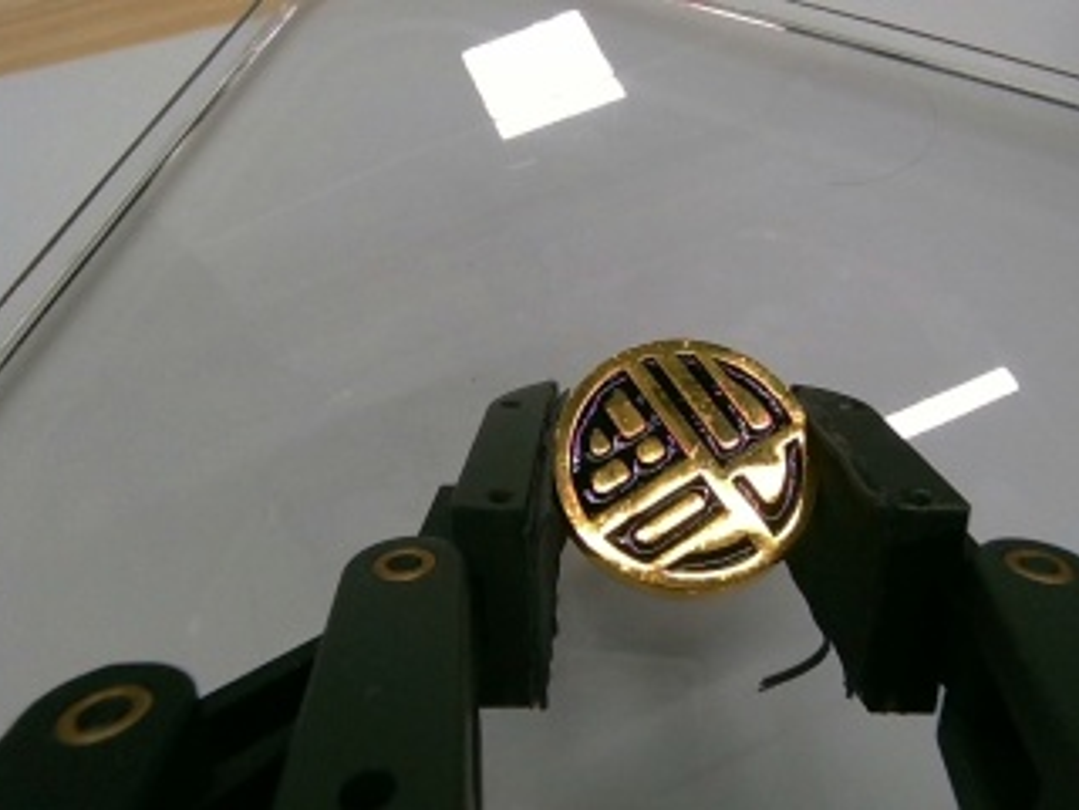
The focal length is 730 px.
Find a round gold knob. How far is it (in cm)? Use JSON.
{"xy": [682, 464], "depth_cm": 8.6}
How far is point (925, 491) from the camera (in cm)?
7.4
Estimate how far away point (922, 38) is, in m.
0.18
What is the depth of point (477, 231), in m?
0.16
